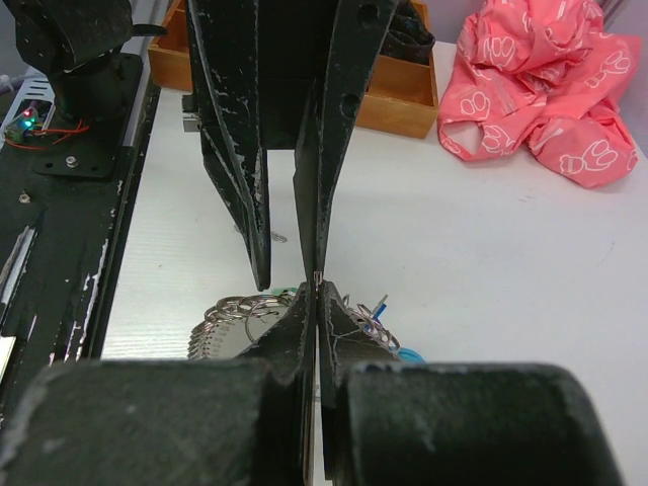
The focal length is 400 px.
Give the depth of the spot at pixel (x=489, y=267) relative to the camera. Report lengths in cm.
42.3 cm
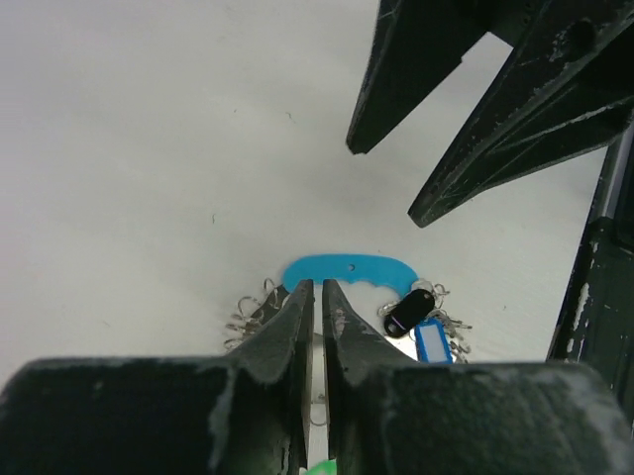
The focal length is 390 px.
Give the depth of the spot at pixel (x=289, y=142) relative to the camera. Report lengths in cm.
38.7 cm
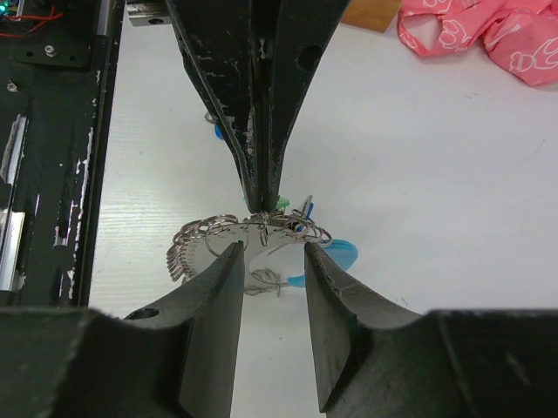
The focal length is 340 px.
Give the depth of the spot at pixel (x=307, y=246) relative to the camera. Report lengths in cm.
14.0 cm
